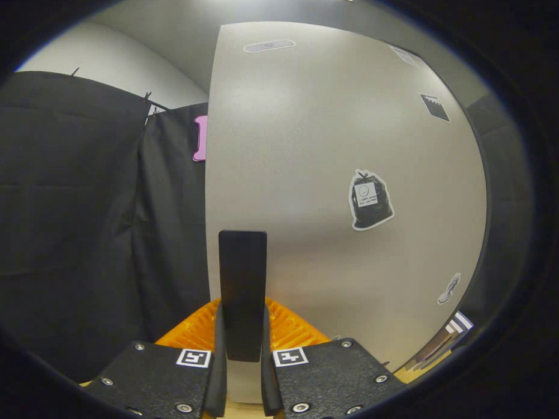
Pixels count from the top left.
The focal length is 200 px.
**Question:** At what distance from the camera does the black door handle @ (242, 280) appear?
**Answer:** approx. 0.110 m

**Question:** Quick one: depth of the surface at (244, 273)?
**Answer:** approx. 0.110 m

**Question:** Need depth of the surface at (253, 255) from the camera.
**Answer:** approx. 0.112 m

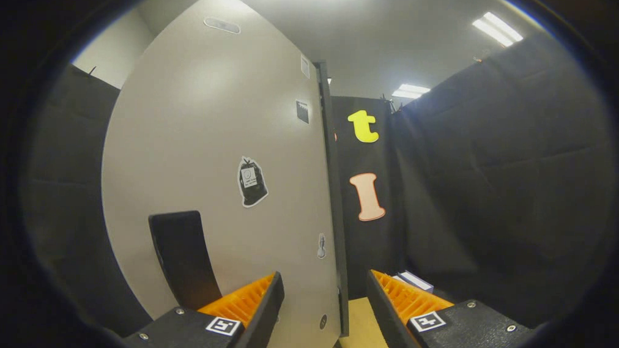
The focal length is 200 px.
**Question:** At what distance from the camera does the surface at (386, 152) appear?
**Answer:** approx. 1.188 m

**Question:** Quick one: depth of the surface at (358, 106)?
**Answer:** approx. 1.274 m

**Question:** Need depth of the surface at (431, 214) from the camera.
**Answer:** approx. 0.898 m

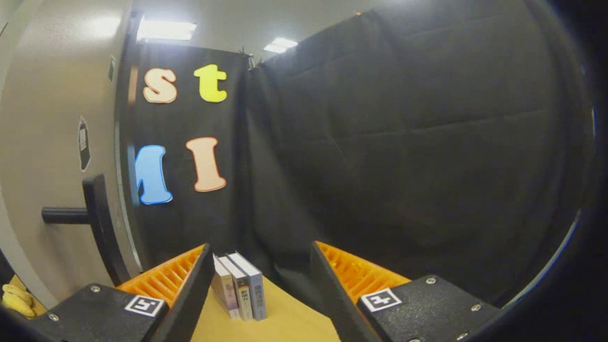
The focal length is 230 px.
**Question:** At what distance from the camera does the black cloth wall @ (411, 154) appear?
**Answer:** approx. 0.647 m

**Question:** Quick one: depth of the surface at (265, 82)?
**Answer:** approx. 1.143 m

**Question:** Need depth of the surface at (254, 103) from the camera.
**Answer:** approx. 1.191 m

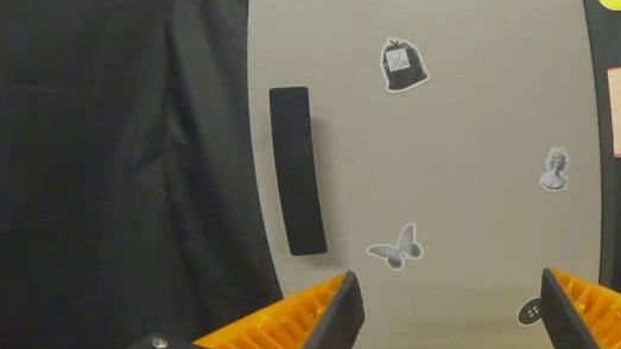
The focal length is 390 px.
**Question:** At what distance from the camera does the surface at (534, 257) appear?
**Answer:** approx. 0.317 m

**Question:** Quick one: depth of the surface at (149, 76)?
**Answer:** approx. 1.065 m

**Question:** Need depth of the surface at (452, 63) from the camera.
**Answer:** approx. 0.290 m

